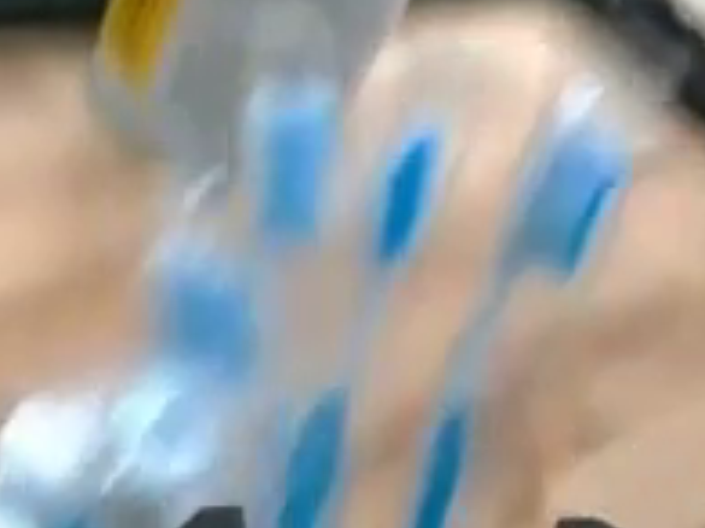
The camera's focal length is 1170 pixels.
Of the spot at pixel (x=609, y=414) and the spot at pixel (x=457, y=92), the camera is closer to the spot at pixel (x=609, y=414).
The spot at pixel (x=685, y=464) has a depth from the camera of nineteen inches.
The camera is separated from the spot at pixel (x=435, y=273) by twenty inches.
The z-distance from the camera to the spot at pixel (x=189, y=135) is eighteen inches.
